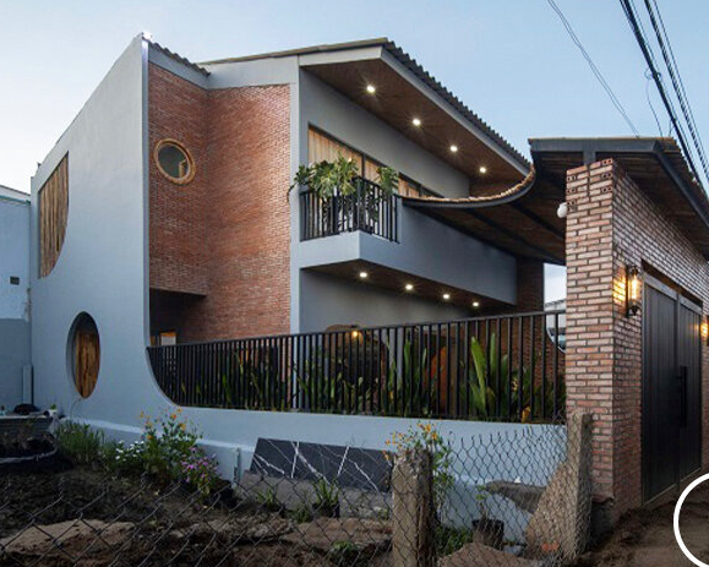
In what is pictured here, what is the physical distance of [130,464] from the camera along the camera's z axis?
10.4m

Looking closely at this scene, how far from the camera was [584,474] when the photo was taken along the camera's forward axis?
16.9ft

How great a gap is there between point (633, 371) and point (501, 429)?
154cm

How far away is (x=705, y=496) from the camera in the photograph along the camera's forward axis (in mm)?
7487

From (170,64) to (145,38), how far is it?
0.88 m

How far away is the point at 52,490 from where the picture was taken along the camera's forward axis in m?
9.57

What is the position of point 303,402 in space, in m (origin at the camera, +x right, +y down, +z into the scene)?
(-0.79, 1.84, 9.36)

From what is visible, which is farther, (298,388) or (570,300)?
(298,388)

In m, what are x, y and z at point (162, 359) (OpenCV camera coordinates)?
(-3.81, 1.50, 12.09)

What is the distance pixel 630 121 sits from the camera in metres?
11.1

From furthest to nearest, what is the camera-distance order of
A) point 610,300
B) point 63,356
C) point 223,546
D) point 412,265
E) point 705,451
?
point 63,356
point 412,265
point 705,451
point 610,300
point 223,546

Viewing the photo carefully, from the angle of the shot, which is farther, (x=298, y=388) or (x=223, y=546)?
(x=298, y=388)

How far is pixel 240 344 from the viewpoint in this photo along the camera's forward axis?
10.5 meters

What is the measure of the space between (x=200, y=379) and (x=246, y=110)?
617 cm

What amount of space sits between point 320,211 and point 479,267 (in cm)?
502

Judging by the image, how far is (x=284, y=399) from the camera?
31.5ft

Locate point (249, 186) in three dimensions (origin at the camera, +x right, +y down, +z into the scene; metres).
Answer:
(-2.34, -2.17, 13.40)

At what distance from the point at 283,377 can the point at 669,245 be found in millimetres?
6076

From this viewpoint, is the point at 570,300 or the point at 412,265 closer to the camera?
the point at 570,300

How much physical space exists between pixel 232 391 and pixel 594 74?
805 cm

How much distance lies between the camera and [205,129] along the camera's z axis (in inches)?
567

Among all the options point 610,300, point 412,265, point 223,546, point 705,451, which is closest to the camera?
point 223,546

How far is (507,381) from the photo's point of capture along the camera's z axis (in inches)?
257
